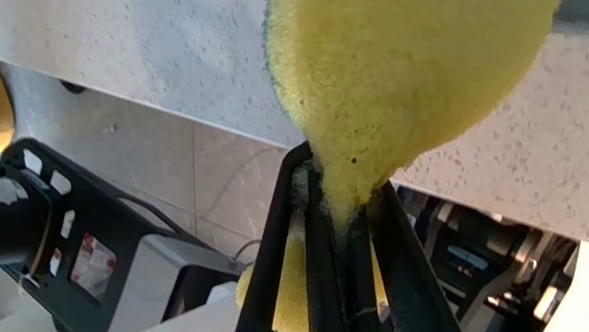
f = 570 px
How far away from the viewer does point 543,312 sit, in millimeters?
Depth: 1021 millimeters.
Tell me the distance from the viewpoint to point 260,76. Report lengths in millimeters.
Roughly 373 millimeters.
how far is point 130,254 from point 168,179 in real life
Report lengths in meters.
roughly 1.318 meters
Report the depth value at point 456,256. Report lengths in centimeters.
Approximately 103.1 centimeters.
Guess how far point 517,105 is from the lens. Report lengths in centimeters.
28.6 centimeters or so.
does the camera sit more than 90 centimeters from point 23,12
no
